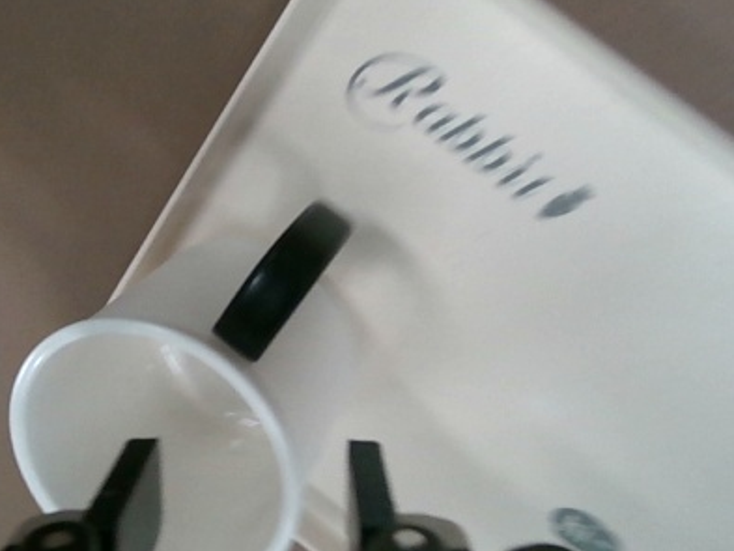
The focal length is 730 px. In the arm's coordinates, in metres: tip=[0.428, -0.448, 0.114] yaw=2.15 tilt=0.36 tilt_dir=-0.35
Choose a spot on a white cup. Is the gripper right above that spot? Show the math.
White cup: at (187, 439)
Going straight down, the gripper lands at: (290, 431)
Offset right in the image ≈ -0.057 m
Offset up in the image ≈ -0.047 m
Image right, in the arm's axes = (cos(yaw), sin(yaw)) = (cos(2.15), sin(2.15)) = (-0.547, 0.837)
Image up, in the arm's axes = (-sin(yaw), cos(yaw)) = (-0.837, -0.547)
Move = offset right * image right + offset up * image up = -0.057 * (-0.547, 0.837) + (-0.047) * (-0.837, -0.547) = (0.071, -0.022) m
Goal = tip + move = (0.428, -0.448) + (0.071, -0.022) = (0.499, -0.470) m
Length of the move = sqrt(0.071^2 + (-0.022)^2) = 0.074 m
Lined up (within 0.02 m)? 0.074 >= 0.02, so no
